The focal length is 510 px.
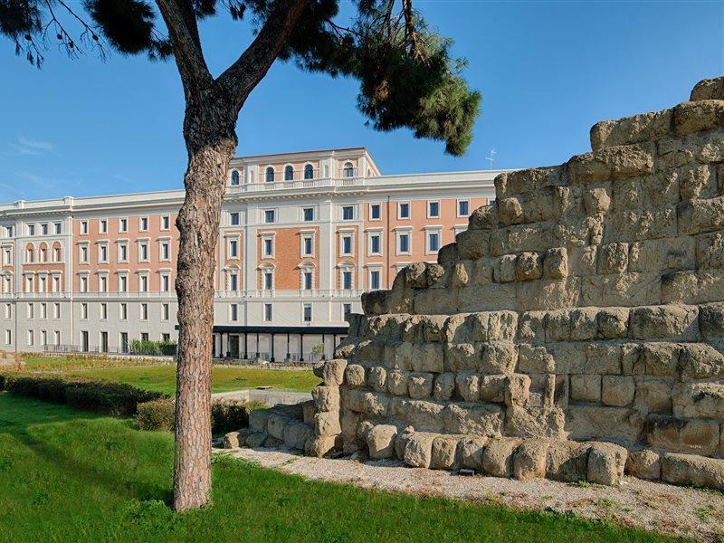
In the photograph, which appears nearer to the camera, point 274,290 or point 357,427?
point 357,427

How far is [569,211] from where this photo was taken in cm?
786

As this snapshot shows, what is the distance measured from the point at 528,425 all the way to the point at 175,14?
733 cm

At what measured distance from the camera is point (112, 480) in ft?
23.7

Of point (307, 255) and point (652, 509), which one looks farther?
point (307, 255)

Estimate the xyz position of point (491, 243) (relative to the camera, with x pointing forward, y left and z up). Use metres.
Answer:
(8.48, -2.15, 0.46)

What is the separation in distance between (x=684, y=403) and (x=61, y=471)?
8.86 metres

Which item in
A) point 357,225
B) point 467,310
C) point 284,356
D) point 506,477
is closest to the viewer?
point 506,477

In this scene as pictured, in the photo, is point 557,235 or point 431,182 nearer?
point 557,235

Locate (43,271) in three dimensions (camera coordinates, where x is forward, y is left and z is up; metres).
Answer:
(58.22, 36.23, -0.05)

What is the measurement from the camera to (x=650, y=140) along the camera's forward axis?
289 inches

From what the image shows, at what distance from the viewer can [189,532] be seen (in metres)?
5.40

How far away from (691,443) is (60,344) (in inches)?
2504

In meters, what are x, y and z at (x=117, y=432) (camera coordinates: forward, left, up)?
(10.72, 5.13, -3.37)

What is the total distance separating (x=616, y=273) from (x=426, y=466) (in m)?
3.92

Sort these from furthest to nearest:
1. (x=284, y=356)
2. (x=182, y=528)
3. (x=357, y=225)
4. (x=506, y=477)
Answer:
(x=357, y=225)
(x=284, y=356)
(x=506, y=477)
(x=182, y=528)

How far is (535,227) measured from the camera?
26.7 feet

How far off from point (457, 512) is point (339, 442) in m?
3.47

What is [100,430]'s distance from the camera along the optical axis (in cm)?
1081

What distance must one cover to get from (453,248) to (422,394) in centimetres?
262

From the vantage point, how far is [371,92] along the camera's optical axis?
11.0 meters

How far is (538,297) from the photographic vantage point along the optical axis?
311 inches

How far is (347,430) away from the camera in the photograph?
895cm
